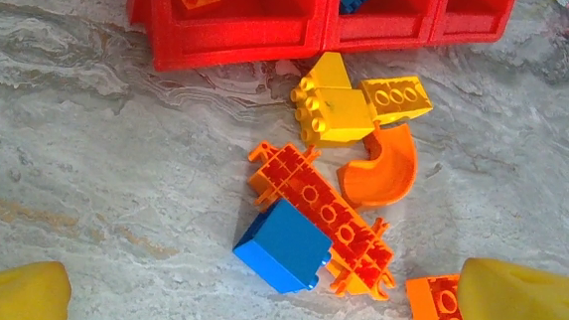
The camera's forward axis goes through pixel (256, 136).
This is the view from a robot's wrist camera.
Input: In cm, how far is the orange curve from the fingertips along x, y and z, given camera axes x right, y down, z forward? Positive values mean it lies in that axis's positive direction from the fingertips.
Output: (9.0, -1.1, 18.8)
